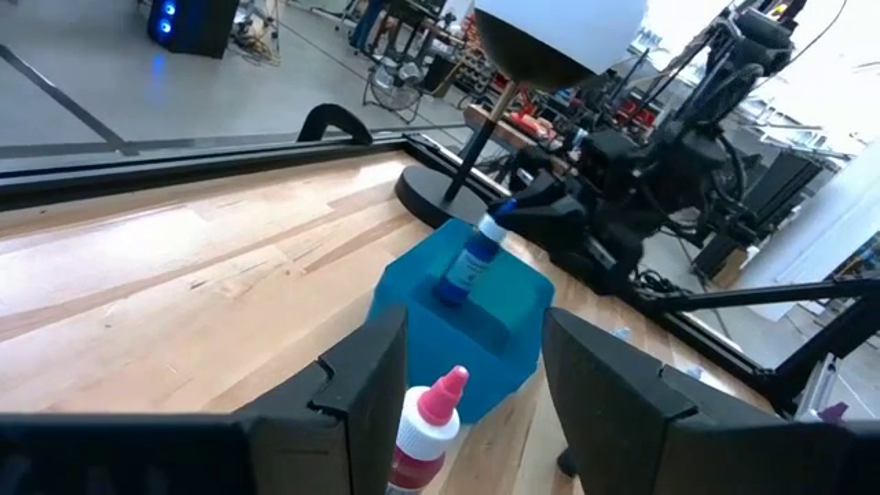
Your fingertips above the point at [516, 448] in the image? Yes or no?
Yes.
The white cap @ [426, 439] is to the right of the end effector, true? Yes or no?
No
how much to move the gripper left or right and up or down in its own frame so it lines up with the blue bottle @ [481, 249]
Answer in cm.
It's 2.3 cm to the right and 7.7 cm down.
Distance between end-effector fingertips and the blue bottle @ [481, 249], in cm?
About 28.6 cm from the blue bottle @ [481, 249].
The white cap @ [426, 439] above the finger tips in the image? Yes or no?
No.
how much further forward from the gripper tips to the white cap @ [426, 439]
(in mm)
Approx. 44 mm.
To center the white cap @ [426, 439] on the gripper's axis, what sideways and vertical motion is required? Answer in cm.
In the gripper frame, pointing the fingers straight at the white cap @ [426, 439] calls for a shift of 1.7 cm to the left and 7.5 cm down.
